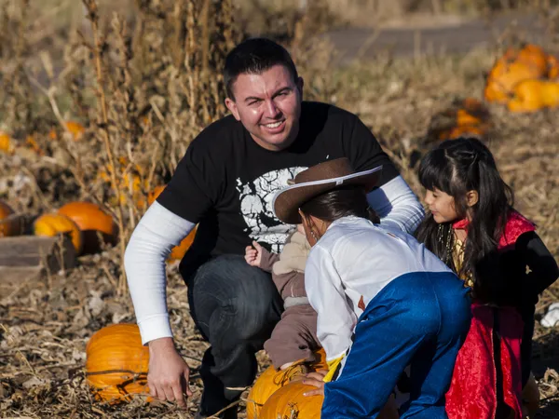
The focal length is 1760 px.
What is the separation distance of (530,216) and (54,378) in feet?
15.2

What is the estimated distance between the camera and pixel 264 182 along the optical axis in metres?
7.09

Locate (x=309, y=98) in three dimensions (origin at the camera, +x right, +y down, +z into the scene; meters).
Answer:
(0.23, -0.83, 13.15)

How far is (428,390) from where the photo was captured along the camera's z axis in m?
5.63

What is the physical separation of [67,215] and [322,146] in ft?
16.8

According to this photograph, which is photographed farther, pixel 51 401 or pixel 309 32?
pixel 309 32

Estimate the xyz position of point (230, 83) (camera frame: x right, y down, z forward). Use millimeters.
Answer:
(-191, -493, 6891)

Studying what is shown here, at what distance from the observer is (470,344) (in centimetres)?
600

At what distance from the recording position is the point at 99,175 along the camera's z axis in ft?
37.9

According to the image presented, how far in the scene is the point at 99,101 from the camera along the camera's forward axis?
1000 cm

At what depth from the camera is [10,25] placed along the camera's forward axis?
1696cm

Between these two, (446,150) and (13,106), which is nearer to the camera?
(446,150)

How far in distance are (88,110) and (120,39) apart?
3472 mm

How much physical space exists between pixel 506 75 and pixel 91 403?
452 inches

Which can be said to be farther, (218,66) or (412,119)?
(412,119)

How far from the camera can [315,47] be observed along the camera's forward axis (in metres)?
14.2

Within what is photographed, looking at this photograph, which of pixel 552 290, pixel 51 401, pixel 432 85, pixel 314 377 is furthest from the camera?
pixel 432 85

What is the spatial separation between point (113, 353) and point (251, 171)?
118 cm

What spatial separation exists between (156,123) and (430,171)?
578cm

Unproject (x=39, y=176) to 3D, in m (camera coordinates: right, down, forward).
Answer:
(-1.86, -0.26, 13.65)

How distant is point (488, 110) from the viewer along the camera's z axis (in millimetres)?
17469

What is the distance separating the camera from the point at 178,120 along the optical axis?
34.5 ft

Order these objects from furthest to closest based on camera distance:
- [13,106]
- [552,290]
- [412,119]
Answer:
[412,119], [13,106], [552,290]
